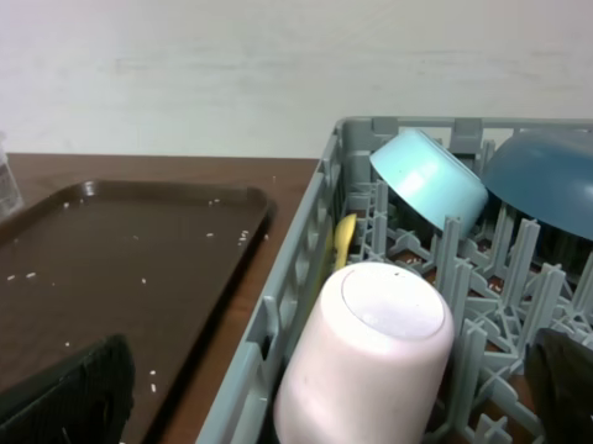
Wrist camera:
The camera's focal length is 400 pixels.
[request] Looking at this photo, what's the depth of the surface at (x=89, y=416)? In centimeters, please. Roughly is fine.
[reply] 9 centimeters
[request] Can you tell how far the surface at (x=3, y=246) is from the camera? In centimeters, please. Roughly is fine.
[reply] 47 centimeters
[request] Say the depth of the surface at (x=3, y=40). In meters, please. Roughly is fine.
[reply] 0.63 meters
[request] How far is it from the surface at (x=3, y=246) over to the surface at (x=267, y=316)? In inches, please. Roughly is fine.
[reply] 16 inches
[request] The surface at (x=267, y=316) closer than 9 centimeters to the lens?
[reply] Nope
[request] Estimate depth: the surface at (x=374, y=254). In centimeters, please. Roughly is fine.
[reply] 37 centimeters
